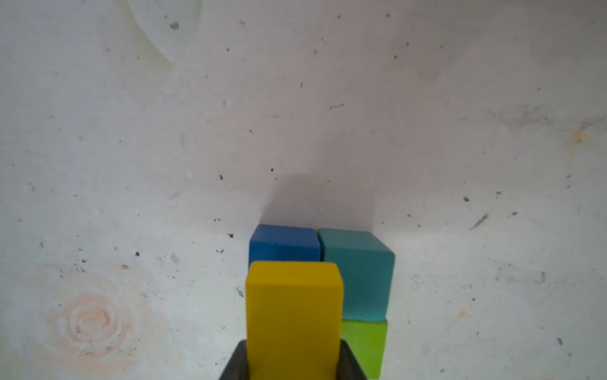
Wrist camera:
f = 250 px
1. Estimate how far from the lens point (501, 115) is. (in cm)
13.0 cm, roughly.
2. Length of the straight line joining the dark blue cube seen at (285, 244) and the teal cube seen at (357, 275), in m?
It comes to 0.032 m.
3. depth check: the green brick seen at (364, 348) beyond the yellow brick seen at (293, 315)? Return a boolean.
true
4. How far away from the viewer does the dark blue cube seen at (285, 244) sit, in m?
The camera is 0.102 m from the dark blue cube seen at (285, 244).
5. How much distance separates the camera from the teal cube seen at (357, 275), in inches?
Close to 4.0 in.
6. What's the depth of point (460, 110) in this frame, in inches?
Its depth is about 5.1 in.
